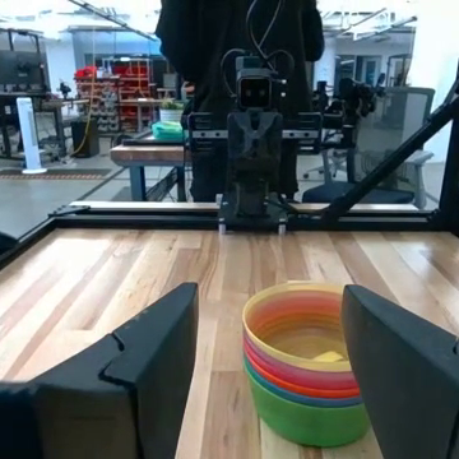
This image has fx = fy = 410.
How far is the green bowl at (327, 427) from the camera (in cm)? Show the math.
Physical size: about 8.6 cm
Edge pixels: (254, 403), (364, 433)
Size in the image = sqrt((364 - 254)^2 + (433 - 403)^2) = 114 px
Depth = focal length * physical size / size in the image = 410 * 8.6 / 114 = 30.9 cm
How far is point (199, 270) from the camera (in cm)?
61.0
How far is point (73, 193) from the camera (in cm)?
420.0
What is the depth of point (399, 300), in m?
0.53
